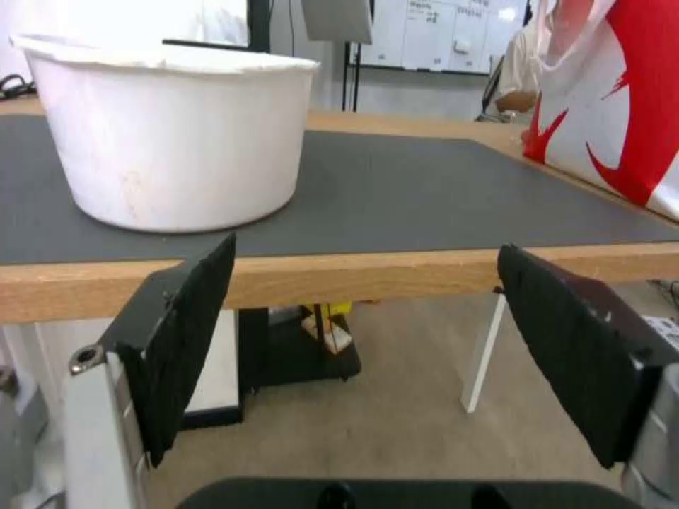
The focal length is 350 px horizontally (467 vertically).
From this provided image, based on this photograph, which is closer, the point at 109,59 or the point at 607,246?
the point at 109,59

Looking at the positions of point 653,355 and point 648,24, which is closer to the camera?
point 653,355

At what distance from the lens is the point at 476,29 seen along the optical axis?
298.9 cm

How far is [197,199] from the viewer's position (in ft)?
0.842

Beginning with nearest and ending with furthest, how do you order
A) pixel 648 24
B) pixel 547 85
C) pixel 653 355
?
pixel 653 355
pixel 648 24
pixel 547 85

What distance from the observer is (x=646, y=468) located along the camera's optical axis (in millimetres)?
73

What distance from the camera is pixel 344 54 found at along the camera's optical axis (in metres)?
2.765

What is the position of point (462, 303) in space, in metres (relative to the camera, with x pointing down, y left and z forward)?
(0.188, -0.649, 1.805)

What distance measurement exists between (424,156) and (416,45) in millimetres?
2671

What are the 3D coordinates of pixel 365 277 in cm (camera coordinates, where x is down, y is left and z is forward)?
(1.3, -2.1, 27.1)

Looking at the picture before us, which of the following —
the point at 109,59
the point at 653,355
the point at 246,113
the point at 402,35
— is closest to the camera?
the point at 653,355

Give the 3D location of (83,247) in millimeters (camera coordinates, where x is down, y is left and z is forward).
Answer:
(-4, 185, 247)

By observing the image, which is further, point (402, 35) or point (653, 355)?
point (402, 35)

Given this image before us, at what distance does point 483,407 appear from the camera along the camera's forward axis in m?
1.273

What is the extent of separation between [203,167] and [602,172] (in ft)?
1.628

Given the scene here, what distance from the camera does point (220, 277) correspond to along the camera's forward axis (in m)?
0.120

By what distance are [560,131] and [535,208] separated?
192 mm

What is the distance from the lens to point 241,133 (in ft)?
0.821

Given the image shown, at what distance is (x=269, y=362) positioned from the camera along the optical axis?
126.5cm

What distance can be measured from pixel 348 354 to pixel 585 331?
126.8 centimetres

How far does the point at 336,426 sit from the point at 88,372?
116.2 centimetres

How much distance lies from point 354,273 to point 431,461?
991 mm

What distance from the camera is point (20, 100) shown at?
61.2cm
